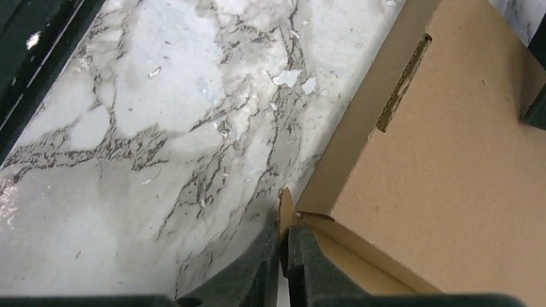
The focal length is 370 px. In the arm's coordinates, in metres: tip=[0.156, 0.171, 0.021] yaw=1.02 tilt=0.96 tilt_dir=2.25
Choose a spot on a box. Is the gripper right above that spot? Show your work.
Box: pixel (457, 198)
Where the gripper would land: (273, 227)
Error right in the picture ≈ 0.073 m
Error up in the picture ≈ 0.012 m
Picture right, in the arm's axes = (cos(yaw), sin(yaw)) = (cos(1.02), sin(1.02)) = (0.523, 0.852)
Picture up, in the arm's axes = (-sin(yaw), cos(yaw)) = (-0.852, 0.523)
Move = error right × picture right + error up × picture up = 0.073 × (0.523, 0.852) + 0.012 × (-0.852, 0.523) = (0.028, 0.068) m
New position = tip + move = (0.156, 0.171) + (0.028, 0.068) = (0.184, 0.239) m
Length of the move = √(0.028² + 0.068²) = 0.074 m
Lined up (within 0.02 m)? 0.074 ≥ 0.02, so no
